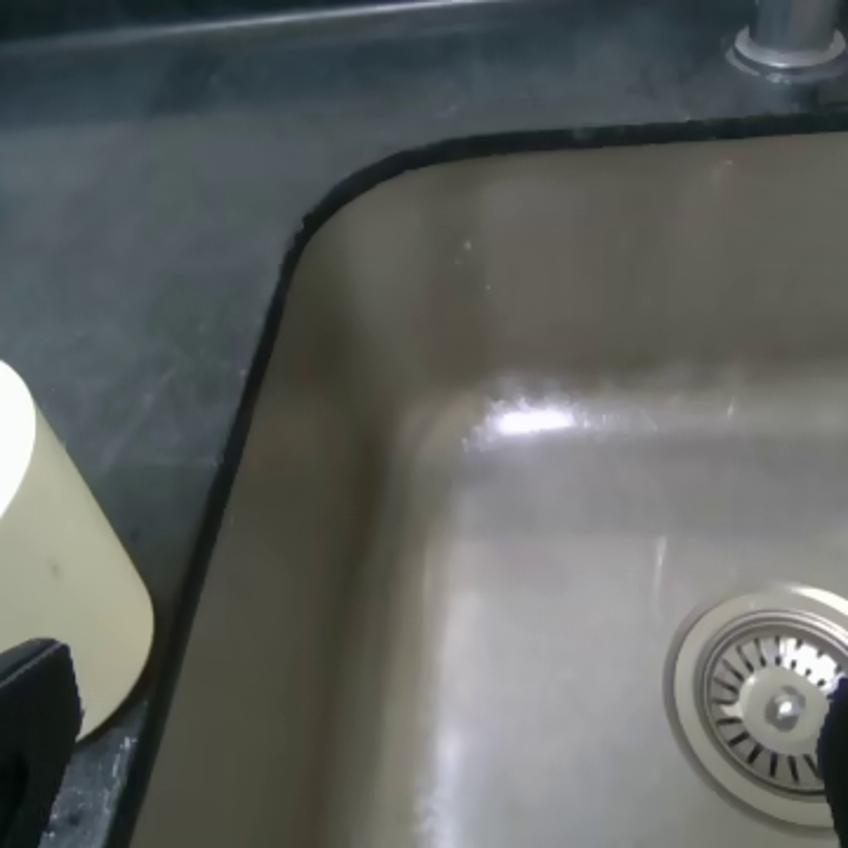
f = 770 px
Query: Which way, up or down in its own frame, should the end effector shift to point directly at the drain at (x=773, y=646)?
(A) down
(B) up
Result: A
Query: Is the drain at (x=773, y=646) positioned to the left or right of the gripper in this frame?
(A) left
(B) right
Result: B
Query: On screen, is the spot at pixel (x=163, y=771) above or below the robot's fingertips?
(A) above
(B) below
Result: B
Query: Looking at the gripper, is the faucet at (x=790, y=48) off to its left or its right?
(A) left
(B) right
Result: B
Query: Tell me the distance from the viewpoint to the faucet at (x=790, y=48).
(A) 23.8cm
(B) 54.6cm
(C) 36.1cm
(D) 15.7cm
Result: C
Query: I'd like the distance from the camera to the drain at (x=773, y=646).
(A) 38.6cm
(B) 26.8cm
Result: A
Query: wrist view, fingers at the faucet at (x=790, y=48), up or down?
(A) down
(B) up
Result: B
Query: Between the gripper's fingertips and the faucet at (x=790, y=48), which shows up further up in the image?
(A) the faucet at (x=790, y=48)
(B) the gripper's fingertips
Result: A
